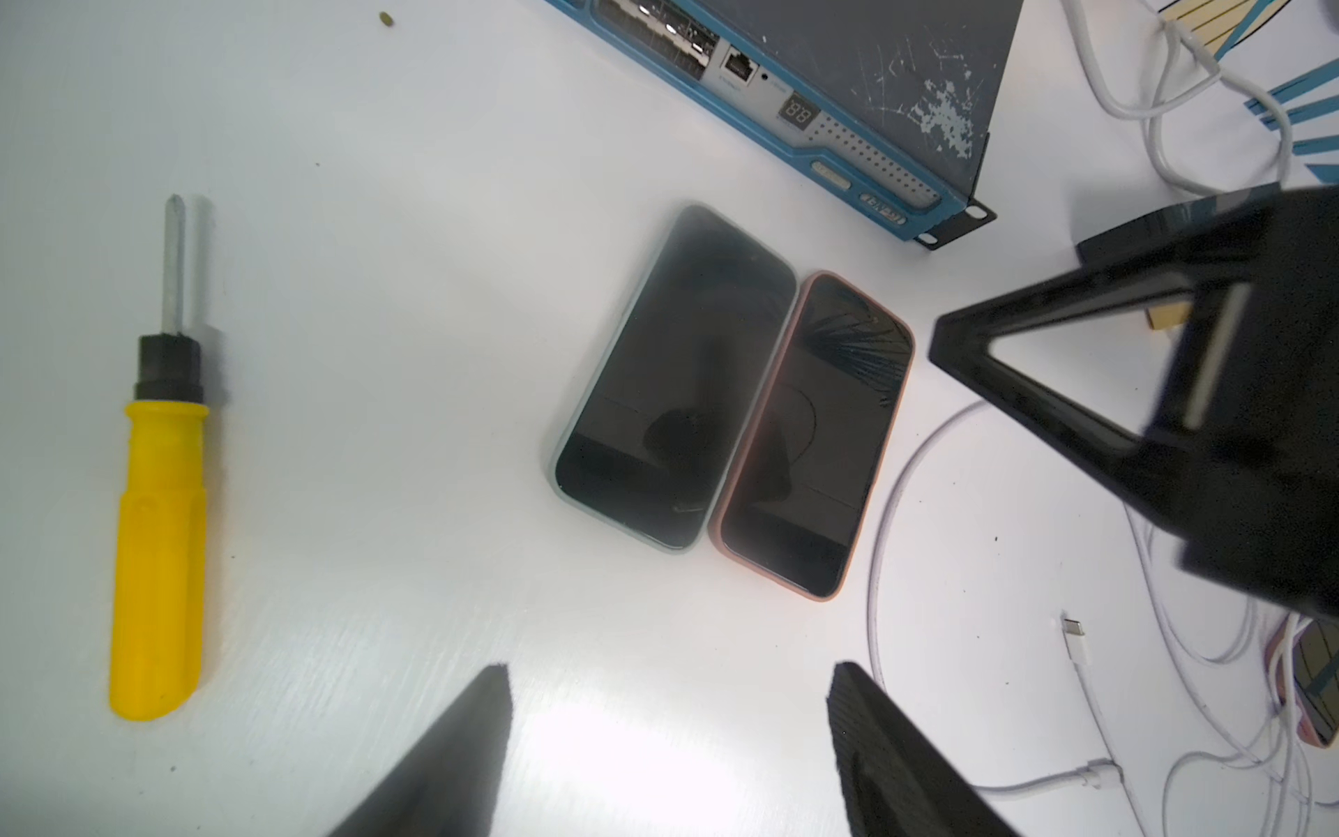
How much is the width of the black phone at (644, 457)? About 0.070m
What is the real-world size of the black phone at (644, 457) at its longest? About 0.147m
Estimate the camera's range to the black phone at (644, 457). About 0.206m
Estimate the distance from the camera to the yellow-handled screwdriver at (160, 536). About 0.148m
